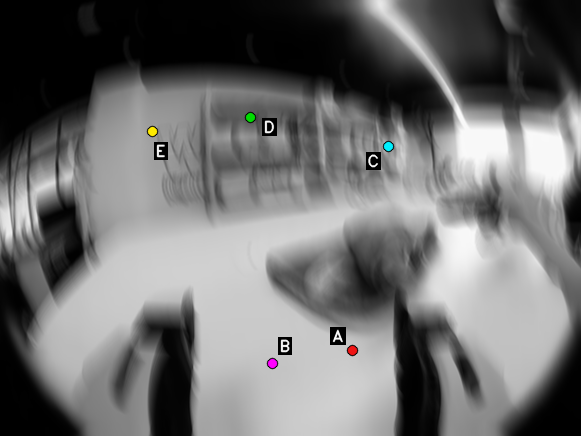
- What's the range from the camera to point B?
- ~0.13 metres
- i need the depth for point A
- ~0.14 metres
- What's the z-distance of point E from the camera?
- ~1.72 metres
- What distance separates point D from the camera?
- ~2.38 metres
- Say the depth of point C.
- ~3.54 metres
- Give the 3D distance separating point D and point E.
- ~1.36 metres
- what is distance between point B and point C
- ~4.27 metres
